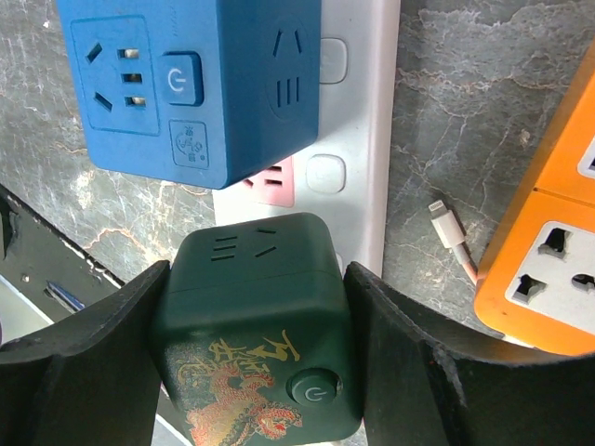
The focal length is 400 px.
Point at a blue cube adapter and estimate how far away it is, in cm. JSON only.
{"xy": [187, 83], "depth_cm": 10.0}
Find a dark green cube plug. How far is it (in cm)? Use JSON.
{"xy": [257, 325], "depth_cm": 10.3}
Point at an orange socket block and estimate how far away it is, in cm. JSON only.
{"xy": [588, 187], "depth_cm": 11.8}
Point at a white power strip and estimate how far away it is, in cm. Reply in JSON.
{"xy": [355, 139], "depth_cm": 14.8}
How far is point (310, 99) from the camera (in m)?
0.14
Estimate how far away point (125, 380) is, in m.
0.09
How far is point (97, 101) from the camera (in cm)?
12.3
